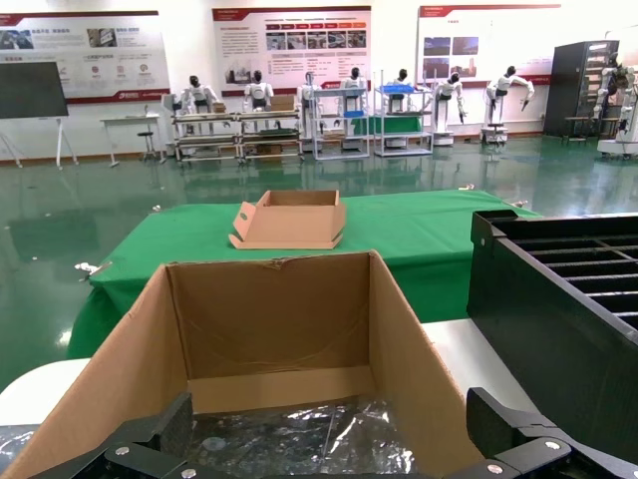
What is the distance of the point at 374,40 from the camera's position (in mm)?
8033

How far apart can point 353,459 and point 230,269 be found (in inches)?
9.09

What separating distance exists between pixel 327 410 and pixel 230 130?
7.40 m

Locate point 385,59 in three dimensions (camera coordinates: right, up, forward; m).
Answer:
(1.438, 3.718, 8.124)

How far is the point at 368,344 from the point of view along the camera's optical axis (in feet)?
1.61

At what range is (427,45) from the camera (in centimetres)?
802.1

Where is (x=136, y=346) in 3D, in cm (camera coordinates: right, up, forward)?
(-15.9, -9.6, 34.4)

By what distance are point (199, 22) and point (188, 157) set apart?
107.66 inches

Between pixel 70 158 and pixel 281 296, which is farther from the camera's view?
pixel 70 158

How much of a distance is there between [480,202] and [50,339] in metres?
2.15

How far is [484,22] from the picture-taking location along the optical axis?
796.4cm

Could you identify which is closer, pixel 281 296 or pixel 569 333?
pixel 569 333

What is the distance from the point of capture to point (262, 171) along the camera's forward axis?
6.54 meters

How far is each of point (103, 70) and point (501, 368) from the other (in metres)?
9.02

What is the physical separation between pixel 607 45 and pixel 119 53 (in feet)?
31.18

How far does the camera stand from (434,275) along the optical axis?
90.7 cm

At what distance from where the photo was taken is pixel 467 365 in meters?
0.51

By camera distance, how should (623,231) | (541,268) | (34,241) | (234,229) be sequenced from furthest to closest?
(34,241), (234,229), (623,231), (541,268)

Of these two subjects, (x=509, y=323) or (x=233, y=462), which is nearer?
(x=233, y=462)

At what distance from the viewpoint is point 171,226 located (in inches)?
46.34

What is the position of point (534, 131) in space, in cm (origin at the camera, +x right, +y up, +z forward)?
(491.0, 239.2, 872.0)

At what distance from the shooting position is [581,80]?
301.72 inches

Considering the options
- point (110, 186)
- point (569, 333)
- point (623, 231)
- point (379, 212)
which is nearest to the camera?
point (569, 333)
